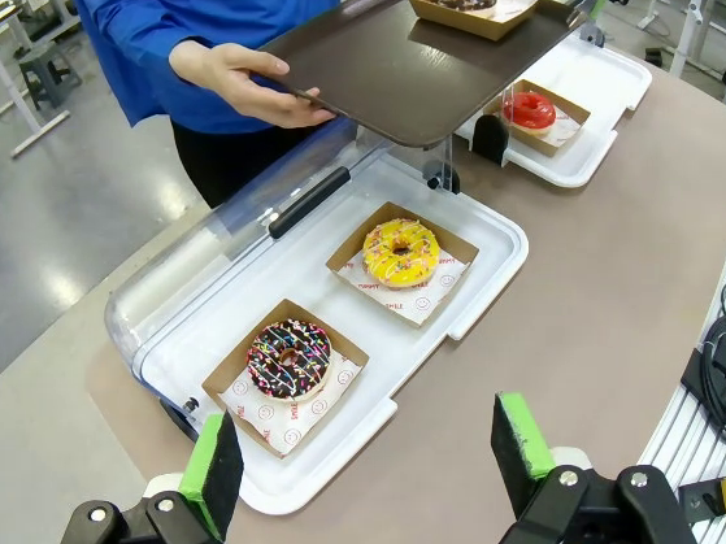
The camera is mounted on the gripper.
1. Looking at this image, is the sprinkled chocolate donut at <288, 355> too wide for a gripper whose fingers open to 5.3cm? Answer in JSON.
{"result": true}
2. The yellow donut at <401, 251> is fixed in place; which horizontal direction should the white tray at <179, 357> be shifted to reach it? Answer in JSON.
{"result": "right"}
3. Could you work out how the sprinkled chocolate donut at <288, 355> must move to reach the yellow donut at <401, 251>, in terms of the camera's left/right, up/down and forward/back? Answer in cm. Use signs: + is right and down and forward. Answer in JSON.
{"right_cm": 13.0, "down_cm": -11.5, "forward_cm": 8.0}
